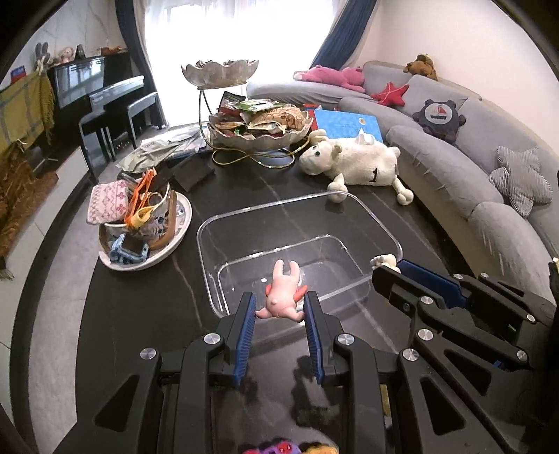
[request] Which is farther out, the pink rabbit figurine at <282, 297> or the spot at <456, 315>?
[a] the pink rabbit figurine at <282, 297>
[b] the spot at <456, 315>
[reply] a
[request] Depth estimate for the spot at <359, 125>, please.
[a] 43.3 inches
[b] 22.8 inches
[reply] b
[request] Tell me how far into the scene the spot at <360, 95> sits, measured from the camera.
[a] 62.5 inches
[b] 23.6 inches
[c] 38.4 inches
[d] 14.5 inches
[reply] a
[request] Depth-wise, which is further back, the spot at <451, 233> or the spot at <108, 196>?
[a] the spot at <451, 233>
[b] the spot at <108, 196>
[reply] a
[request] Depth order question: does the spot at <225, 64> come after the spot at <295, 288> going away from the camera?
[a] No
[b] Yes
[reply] b
